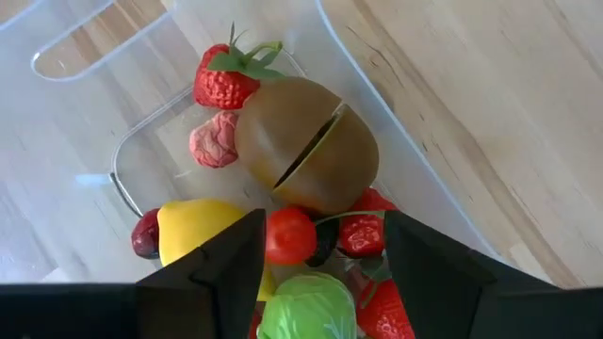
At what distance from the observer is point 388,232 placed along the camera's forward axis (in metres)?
0.102

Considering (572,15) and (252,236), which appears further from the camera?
(572,15)

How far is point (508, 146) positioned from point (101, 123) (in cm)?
22.4

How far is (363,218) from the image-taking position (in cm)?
13.4

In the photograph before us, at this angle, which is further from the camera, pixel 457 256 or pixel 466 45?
pixel 466 45

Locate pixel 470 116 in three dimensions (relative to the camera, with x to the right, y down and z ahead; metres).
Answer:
(0.091, -0.031, 0.166)

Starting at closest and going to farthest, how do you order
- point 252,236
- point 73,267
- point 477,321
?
point 477,321 → point 252,236 → point 73,267

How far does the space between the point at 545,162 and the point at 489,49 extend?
70 millimetres

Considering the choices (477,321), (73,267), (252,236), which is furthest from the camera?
(73,267)

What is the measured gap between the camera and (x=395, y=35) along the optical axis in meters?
0.166

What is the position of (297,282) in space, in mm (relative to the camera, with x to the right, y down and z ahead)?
(-3, 47, 131)

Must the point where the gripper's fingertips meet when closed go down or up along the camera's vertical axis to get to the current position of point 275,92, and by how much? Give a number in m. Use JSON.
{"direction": "up", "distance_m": 0.050}

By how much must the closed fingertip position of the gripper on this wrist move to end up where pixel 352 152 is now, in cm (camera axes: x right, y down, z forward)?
(0.9, -2.7, 1.1)

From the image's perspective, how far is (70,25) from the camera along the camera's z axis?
0.166m

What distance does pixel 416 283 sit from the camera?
8.3cm

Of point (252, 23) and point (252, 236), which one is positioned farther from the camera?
point (252, 23)

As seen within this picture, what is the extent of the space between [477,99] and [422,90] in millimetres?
31

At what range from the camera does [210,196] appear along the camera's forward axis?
0.165 metres

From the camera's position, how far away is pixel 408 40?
166 mm

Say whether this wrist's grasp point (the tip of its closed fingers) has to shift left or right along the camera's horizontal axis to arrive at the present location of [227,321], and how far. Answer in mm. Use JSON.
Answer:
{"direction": "left", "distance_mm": 26}

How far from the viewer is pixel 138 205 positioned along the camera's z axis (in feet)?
0.543

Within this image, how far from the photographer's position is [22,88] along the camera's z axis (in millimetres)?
166

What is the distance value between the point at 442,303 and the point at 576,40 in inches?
7.22

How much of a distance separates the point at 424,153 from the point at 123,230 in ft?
0.555

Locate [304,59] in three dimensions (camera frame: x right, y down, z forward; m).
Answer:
(0.000, -0.062, 0.166)

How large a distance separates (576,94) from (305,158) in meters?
0.162

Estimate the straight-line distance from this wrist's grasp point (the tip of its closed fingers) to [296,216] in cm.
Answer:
2.3
